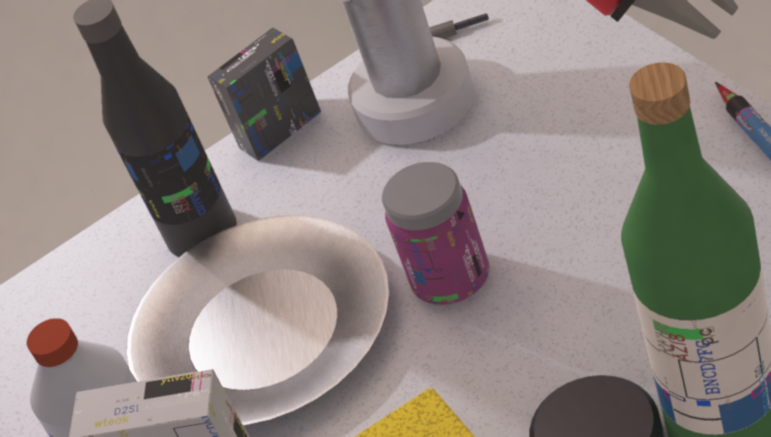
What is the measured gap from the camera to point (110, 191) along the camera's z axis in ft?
8.165

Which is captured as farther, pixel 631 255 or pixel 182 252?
pixel 182 252

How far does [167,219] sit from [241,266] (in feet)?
0.221

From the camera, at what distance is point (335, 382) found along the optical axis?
46.37 inches

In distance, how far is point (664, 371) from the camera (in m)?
1.017

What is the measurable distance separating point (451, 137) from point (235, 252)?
198 mm

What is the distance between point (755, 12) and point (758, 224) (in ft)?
4.105

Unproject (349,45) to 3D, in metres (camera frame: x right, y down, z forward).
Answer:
(-0.055, -0.266, 2.581)

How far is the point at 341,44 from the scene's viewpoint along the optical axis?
2.588 m

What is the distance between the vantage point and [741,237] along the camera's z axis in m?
0.940

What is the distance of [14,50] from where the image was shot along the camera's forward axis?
2807 mm

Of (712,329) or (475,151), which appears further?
(475,151)

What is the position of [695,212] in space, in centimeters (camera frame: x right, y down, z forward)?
(17.1, -0.3, 92.3)

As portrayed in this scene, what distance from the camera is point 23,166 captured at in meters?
2.585

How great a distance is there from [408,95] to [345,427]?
0.302 metres

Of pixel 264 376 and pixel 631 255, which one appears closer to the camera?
pixel 631 255

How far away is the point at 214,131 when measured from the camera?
2522mm
